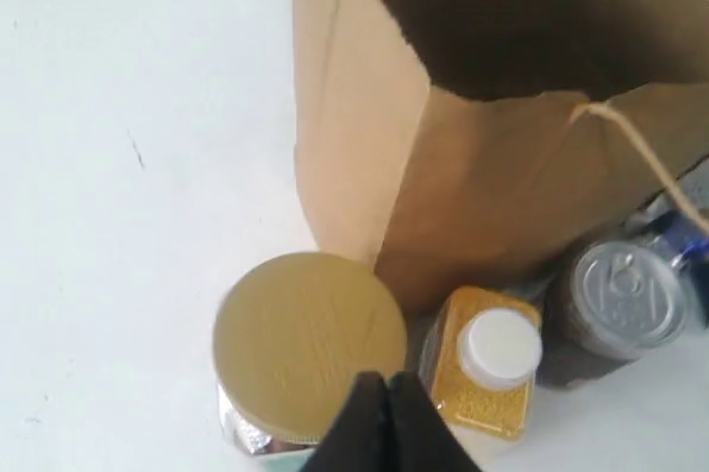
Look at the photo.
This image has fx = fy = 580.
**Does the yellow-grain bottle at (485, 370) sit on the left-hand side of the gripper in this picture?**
No

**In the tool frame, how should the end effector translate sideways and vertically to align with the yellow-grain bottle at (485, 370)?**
5.1 centimeters right; 8.0 centimeters down

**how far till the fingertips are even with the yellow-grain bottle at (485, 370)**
14.9 centimeters

